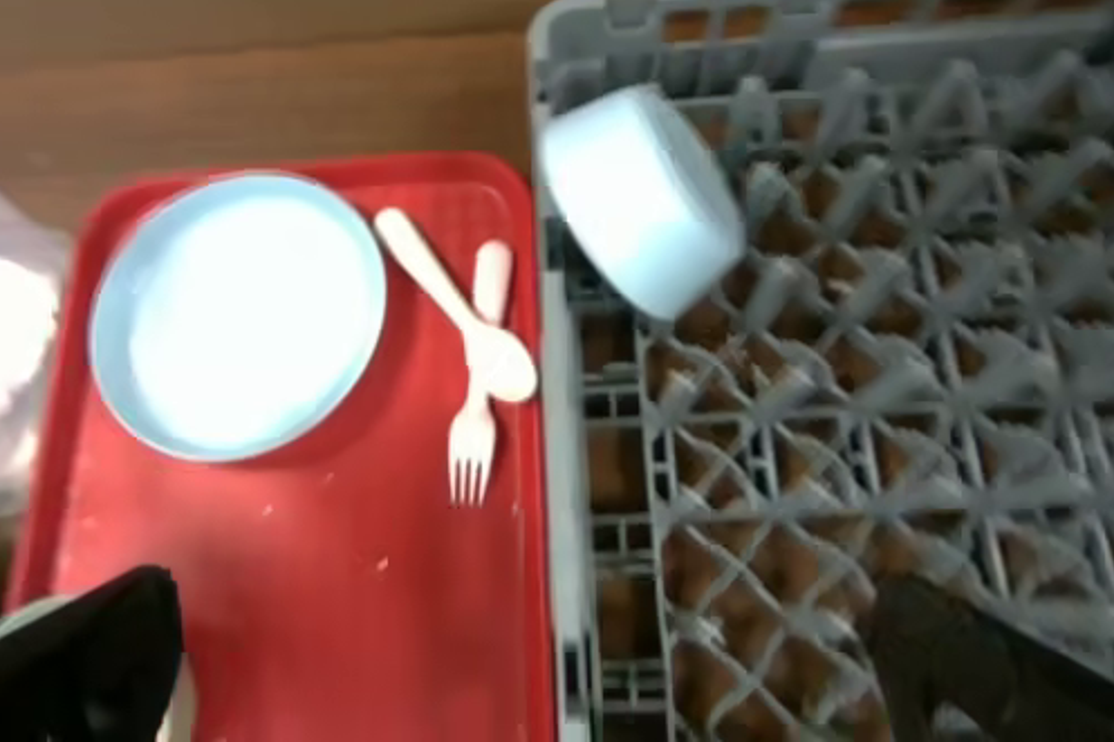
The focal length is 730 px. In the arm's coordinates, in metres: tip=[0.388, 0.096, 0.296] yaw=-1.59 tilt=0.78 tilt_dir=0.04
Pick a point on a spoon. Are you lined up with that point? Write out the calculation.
Spoon: pixel (503, 362)
Where the gripper would land if it went straight down: (553, 603)
Gap right in the image ≈ -0.031 m
Gap up in the image ≈ 0.130 m
Image right, in the arm's axes = (cos(yaw), sin(yaw)) = (cos(-1.59), sin(-1.59)) = (-0.019, -1.000)
Image up, in the arm's axes = (-sin(yaw), cos(yaw)) = (1.000, -0.019)
Move = gap right × image right + gap up × image up = -0.031 × (-0.019, -1.000) + 0.130 × (1.000, -0.019) = (0.131, 0.029) m
New position = tip + move = (0.388, 0.096) + (0.131, 0.029) = (0.519, 0.125) m
Distance to move = √(0.131² + 0.029²) = 0.134 m
Lined up (within 0.02 m)? 0.134 ≥ 0.02, so no
